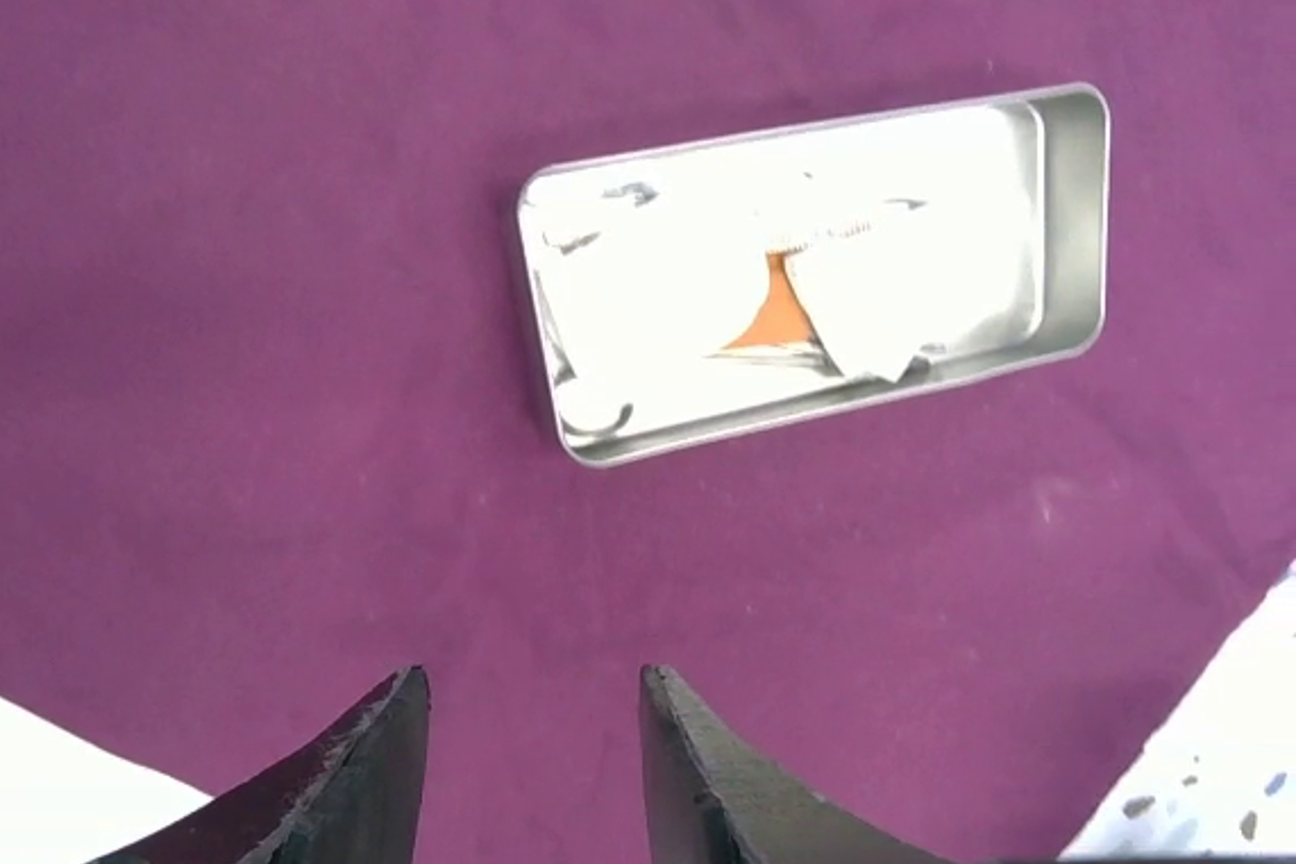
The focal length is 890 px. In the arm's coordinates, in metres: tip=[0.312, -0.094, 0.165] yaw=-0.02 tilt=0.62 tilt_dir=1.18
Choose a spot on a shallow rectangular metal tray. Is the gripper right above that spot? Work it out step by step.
Shallow rectangular metal tray: pixel (1031, 146)
Where the gripper would land: (437, 482)
Error right in the image ~ 0.210 m
Error up in the image ~ 0.112 m
Image right, in the arm's axes = (cos(yaw), sin(yaw)) = (cos(-0.02), sin(-0.02)) = (1.000, -0.020)
Image up, in the arm's axes = (-sin(yaw), cos(yaw)) = (0.020, 1.000)
Move = error right * image right + error up * image up = 0.210 * (1.000, -0.020) + 0.112 * (0.020, 1.000) = (0.212, 0.108) m
Target = tip + move = (0.312, -0.094) + (0.212, 0.108) = (0.524, 0.014) m
Length of the move = sqrt(0.212**2 + 0.108**2) = 0.238 m
Lined up (within 0.02 m)? 0.238 >= 0.02, so no
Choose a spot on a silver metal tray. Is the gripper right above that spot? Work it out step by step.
Silver metal tray: pixel (754, 282)
Where the gripper would land: (437, 482)
Error right in the image ~ 0.104 m
Error up in the image ~ 0.064 m
Image right, in the arm's axes = (cos(yaw), sin(yaw)) = (cos(-0.02), sin(-0.02)) = (1.000, -0.020)
Image up, in the arm's axes = (-sin(yaw), cos(yaw)) = (0.020, 1.000)
Move = error right * image right + error up * image up = 0.104 * (1.000, -0.020) + 0.064 * (0.020, 1.000) = (0.105, 0.062) m
Target = tip + move = (0.312, -0.094) + (0.105, 0.062) = (0.417, -0.032) m
Length of the move = sqrt(0.105**2 + 0.062**2) = 0.122 m
Lined up (within 0.02 m)? 0.122 >= 0.02, so no
